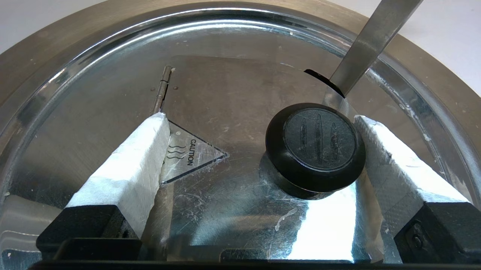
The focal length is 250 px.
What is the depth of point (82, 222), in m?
0.077
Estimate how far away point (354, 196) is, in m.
0.123
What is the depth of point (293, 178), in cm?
10.8
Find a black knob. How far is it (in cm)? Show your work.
Location: (314, 143)
Edges: (284, 108), (345, 186)
Apparent size = sqrt((345 - 284)**2 + (186 - 108)**2) = 99 px
Physical size ~ 4.5 cm
Distance = focal length * physical size / apparent size = 250 * 4.5 / 99 = 11.4 cm
